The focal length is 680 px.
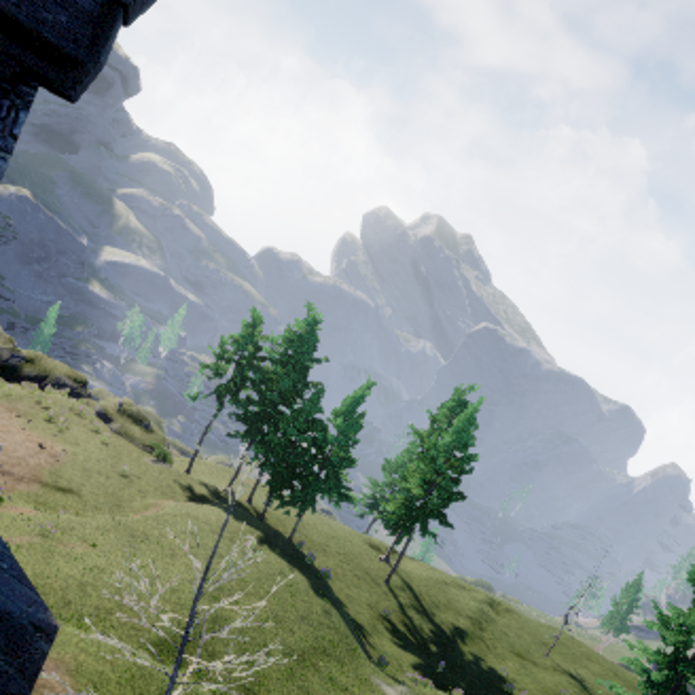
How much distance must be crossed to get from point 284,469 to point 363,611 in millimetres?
9282

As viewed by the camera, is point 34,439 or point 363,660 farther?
point 34,439

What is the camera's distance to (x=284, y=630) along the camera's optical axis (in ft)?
90.4

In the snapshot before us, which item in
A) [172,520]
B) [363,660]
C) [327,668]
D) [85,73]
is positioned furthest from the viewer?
[172,520]

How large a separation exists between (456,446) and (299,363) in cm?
1142

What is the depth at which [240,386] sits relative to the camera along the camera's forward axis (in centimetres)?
4687

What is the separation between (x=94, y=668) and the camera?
16928mm

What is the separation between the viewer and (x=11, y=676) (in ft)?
11.1

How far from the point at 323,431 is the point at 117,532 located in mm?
13947

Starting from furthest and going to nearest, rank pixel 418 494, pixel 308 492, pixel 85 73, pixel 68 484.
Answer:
pixel 418 494 > pixel 308 492 > pixel 68 484 > pixel 85 73

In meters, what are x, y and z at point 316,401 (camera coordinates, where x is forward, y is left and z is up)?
(39.96, 1.90, -3.32)

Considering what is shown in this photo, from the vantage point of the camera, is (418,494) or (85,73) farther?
(418,494)

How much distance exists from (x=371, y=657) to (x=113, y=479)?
680 inches

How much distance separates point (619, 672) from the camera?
48.0 metres

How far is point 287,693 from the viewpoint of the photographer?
24023 millimetres

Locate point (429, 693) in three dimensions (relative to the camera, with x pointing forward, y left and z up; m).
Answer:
(29.48, -3.53, -15.32)

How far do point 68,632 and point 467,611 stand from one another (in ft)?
109

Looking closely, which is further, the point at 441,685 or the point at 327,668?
the point at 441,685

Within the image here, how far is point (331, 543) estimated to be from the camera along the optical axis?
45.9 m

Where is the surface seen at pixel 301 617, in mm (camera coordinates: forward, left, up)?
(29156, 2042, -11886)

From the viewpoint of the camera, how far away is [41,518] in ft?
93.0

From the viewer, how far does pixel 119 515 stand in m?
34.2

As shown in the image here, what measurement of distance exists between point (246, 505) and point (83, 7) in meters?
38.8
